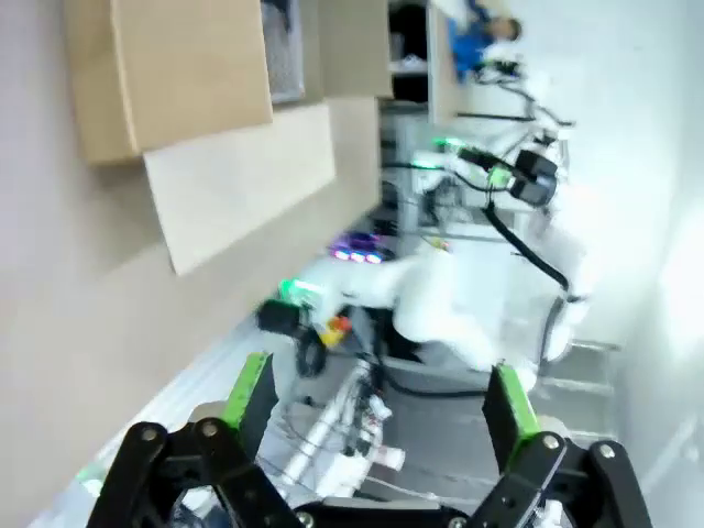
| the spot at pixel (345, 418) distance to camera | 121.8 cm |
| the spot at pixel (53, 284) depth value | 32.6 cm |
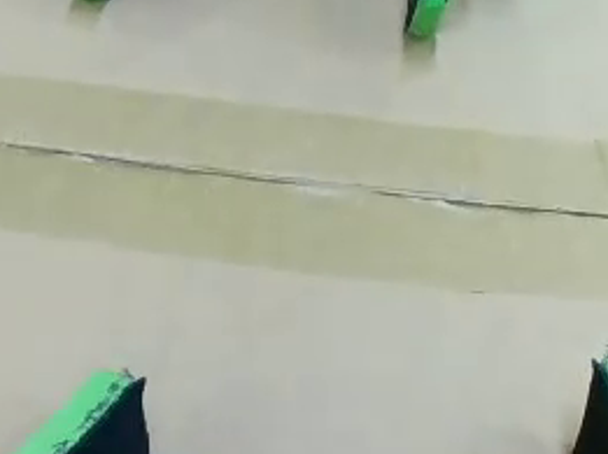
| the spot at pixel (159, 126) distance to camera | 19.5 cm |
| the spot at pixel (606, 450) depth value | 12.6 cm |
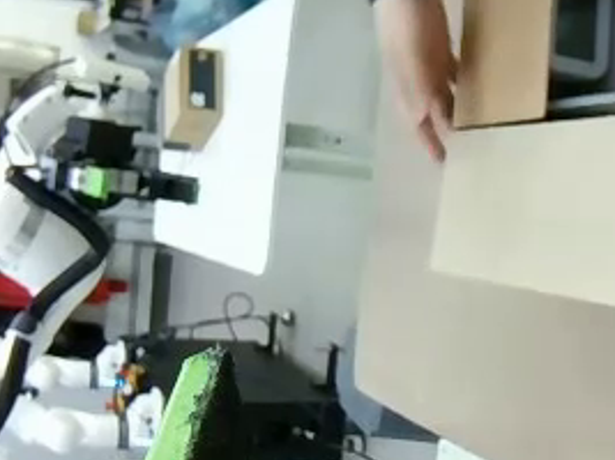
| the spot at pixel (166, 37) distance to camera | 454.5 cm |
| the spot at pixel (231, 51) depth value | 204.7 cm |
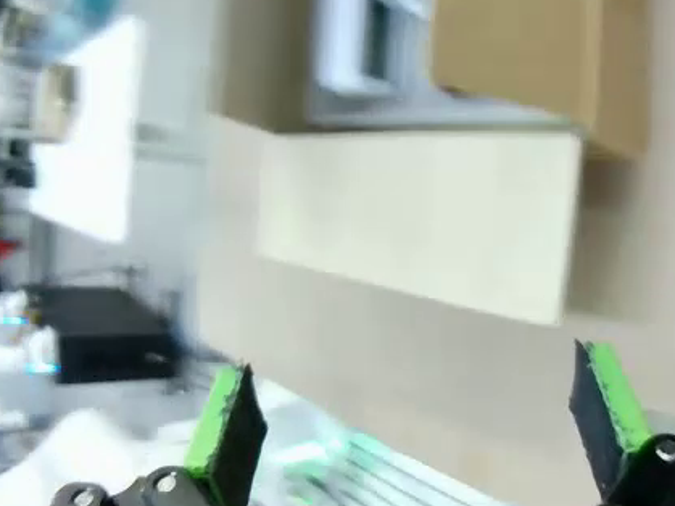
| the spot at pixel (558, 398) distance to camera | 46.2 cm |
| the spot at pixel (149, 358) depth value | 272.9 cm |
